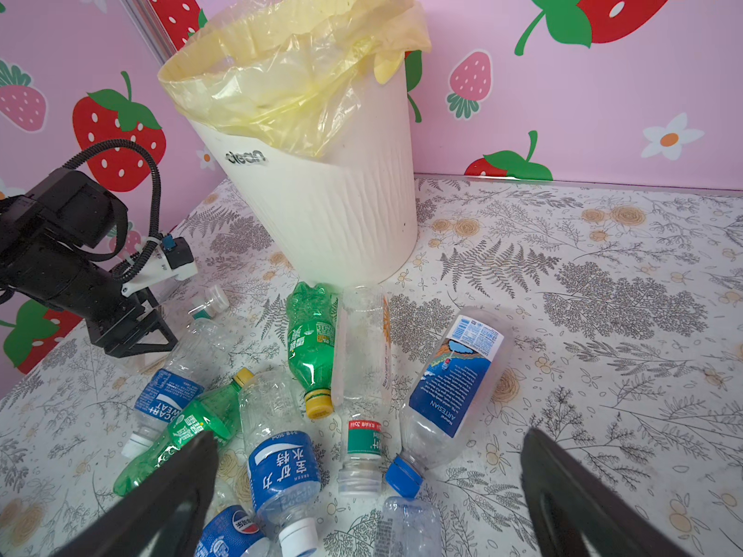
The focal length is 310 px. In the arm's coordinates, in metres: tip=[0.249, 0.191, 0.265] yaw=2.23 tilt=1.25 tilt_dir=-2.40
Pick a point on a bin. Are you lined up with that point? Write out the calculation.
Bin: at (329, 217)
Going straight down, the gripper lands at: (433, 543)
Offset right in the picture ≈ -0.067 m
Offset up in the picture ≈ 0.263 m
Picture right, in the arm's axes = (cos(yaw), sin(yaw)) = (cos(2.23), sin(2.23)) = (-0.612, 0.790)
Picture up, in the arm's axes = (-sin(yaw), cos(yaw)) = (-0.790, -0.612)
Move = offset right × picture right + offset up × picture up = -0.067 × (-0.612, 0.790) + 0.263 × (-0.790, -0.612) = (-0.167, -0.214) m
New position = tip + move = (0.249, 0.191) + (-0.167, -0.214) = (0.082, -0.023) m
Distance to move = √((-0.167)² + (-0.214)²) = 0.271 m
Lined up (within 0.02 m)? 0.271 ≥ 0.02, so no
